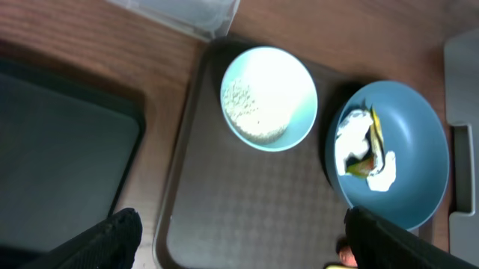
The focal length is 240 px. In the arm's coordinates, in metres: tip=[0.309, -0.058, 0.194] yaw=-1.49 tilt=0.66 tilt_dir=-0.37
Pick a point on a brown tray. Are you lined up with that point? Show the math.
Brown tray: at (253, 209)
Where the gripper would land if lowered straight down: (185, 184)
Offset right in the picture ≈ 0.085 m
Offset up in the picture ≈ -0.033 m
Picture right, in the arm's axes = (cos(yaw), sin(yaw)) = (cos(-1.49), sin(-1.49)) = (0.081, -0.997)
Picture up, in the arm's axes = (-sin(yaw), cos(yaw)) = (0.997, 0.081)
Move = offset right · picture right + offset up · picture up = 0.085 · (0.081, -0.997) + (-0.033) · (0.997, 0.081) = (-0.026, -0.087) m
Target = tip + move = (0.309, -0.058) + (-0.026, -0.087) = (0.283, -0.145) m
Distance to move = √((-0.026)² + (-0.087)²) = 0.091 m
Lined up (within 0.02 m)? 0.091 ≥ 0.02, so no
